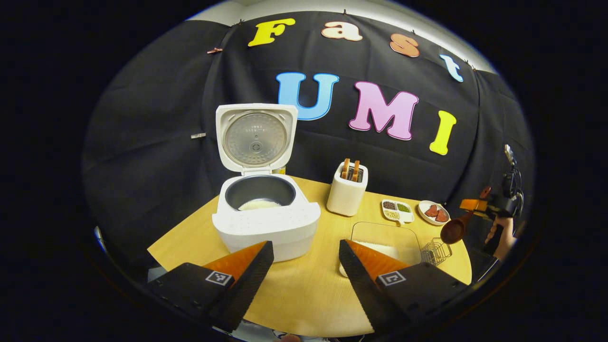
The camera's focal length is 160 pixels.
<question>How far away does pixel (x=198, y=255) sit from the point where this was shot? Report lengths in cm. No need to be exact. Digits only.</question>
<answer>30</answer>
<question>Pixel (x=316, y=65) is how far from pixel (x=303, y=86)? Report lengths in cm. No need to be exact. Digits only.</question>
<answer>15</answer>
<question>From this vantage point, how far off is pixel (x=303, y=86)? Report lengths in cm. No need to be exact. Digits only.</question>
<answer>66</answer>
